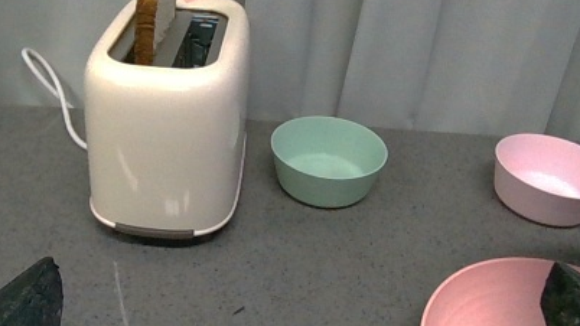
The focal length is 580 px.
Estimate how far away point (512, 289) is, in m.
0.461
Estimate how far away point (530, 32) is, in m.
0.642
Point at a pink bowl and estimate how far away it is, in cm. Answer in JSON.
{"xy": [541, 169], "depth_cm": 63.6}
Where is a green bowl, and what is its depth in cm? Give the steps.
Pixel: (329, 159)
Opposite edges: (274, 161), (385, 161)
Size in the image = 385 - 274 = 111 px
Physical size ≈ 11.4 cm
Distance from the camera = focal length × physical size / size in the image = 580 × 11.4 / 111 = 59.6 cm
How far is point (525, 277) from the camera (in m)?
0.462
